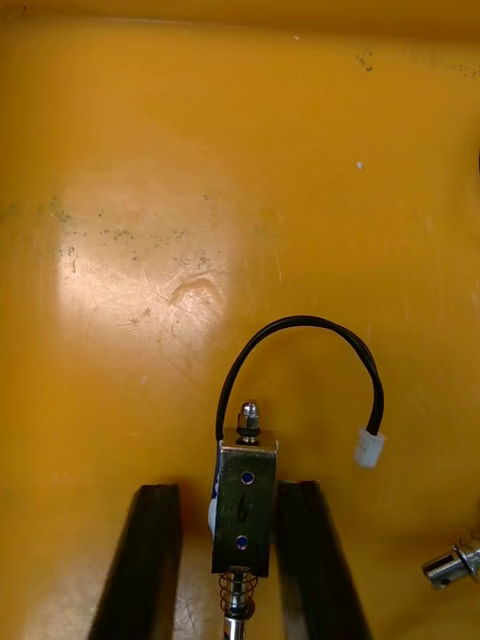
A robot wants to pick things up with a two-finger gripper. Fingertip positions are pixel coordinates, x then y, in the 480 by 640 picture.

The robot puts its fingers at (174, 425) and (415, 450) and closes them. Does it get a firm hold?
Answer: Yes

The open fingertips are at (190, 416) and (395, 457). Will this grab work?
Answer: Yes

